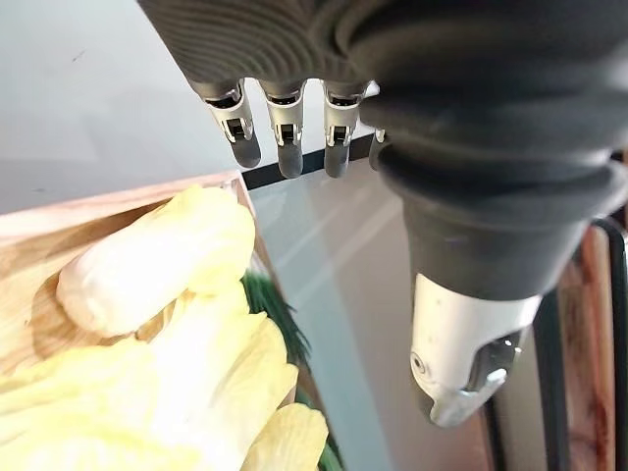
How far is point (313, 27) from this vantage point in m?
0.063

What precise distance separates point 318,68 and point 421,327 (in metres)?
0.078

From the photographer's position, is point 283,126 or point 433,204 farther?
point 283,126

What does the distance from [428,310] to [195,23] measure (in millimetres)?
93

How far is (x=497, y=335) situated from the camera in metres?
0.078

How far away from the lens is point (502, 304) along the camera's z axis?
0.238 ft

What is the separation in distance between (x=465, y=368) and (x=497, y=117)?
0.068 meters

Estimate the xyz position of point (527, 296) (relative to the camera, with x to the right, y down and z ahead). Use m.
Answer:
(0.049, 0.012, 0.071)

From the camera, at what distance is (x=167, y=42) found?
8.1 cm

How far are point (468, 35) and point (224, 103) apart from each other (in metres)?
0.115

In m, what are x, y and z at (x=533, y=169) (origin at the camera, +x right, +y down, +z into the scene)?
(0.038, -0.014, 0.054)

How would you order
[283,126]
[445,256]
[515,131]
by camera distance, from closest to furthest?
[515,131] → [445,256] → [283,126]

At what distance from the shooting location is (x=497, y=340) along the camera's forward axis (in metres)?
0.079

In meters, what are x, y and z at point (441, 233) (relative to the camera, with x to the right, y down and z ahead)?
(0.027, -0.003, 0.067)

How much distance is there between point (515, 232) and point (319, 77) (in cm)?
6.3

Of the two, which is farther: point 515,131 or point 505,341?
point 505,341

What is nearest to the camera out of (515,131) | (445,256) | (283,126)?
(515,131)

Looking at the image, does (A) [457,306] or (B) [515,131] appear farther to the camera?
(A) [457,306]

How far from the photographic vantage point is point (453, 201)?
60mm

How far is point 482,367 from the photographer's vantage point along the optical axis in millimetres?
84

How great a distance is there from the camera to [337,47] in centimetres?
6.5

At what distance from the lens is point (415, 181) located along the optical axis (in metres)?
0.064
